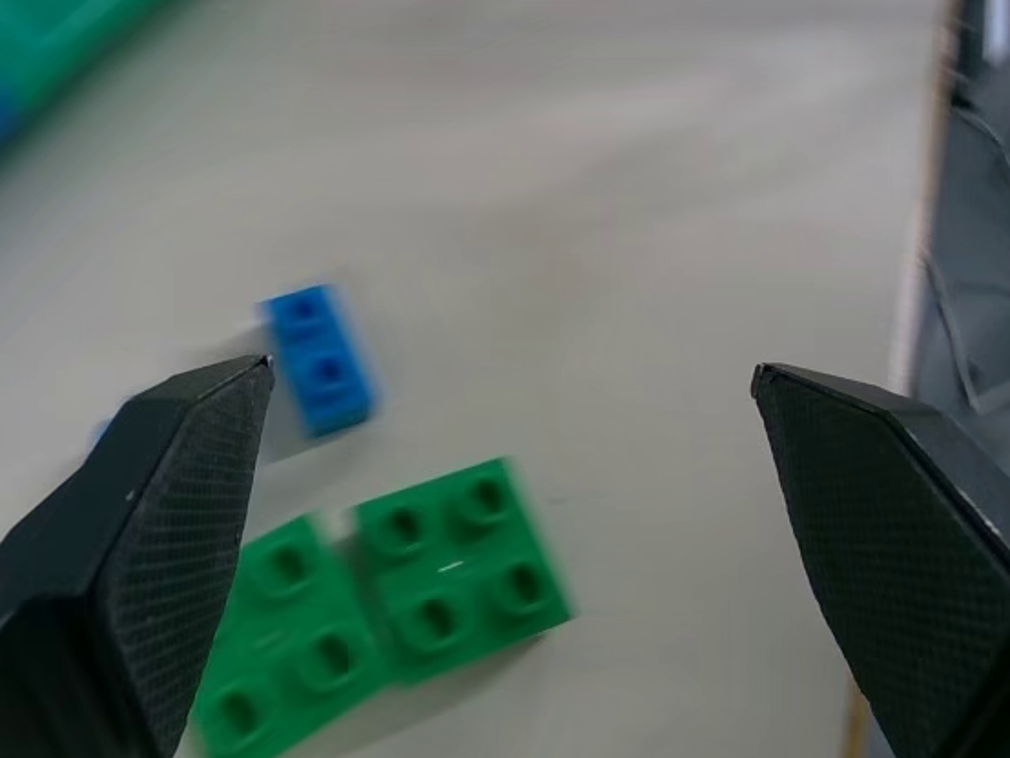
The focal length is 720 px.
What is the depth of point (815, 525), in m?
0.09
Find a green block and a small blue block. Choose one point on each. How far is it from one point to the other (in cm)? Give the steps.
Green block: pixel (462, 583), depth: about 12.9 cm
Small blue block: pixel (321, 365), depth: about 15.1 cm
Offset across the image: about 4.9 cm
Depth offset = 15.1 - 12.9 = 2.2 cm
Straight-line distance = sqrt(offset across the image^2 + depth offset^2) = sqrt(4.9^2 + 2.2^2) = 5.4 cm
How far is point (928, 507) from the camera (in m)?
0.07
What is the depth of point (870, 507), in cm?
7.5
